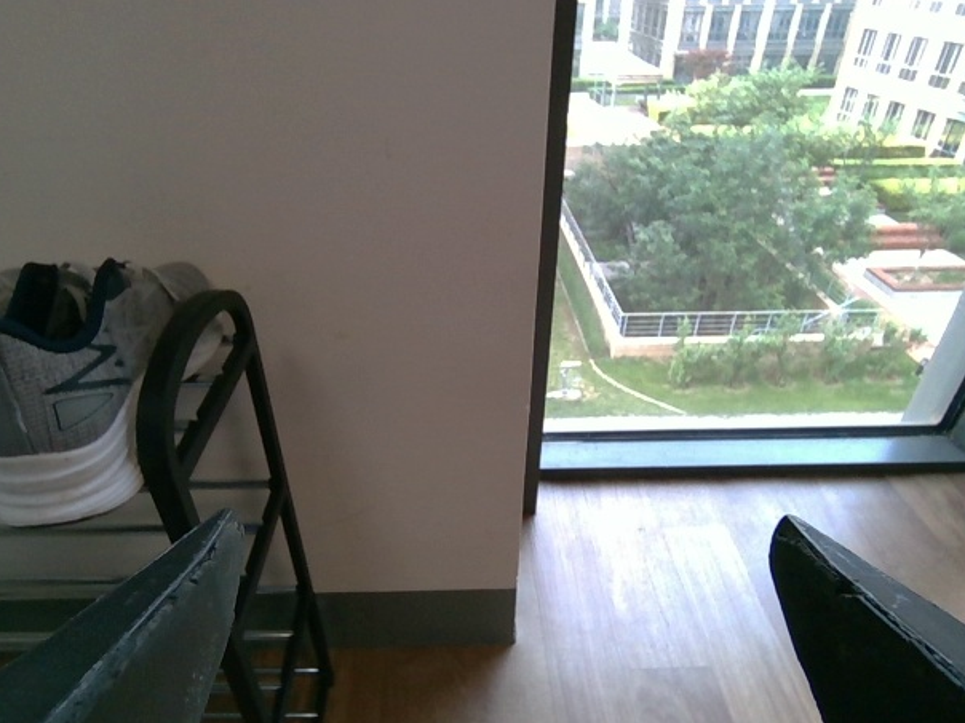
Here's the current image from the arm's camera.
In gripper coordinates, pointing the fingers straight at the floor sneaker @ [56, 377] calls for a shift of 0.222 metres left and 0.094 metres down.
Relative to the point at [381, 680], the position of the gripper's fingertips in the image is higher.
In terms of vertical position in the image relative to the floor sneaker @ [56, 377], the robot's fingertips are further down.
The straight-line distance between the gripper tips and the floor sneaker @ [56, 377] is 0.325 metres.
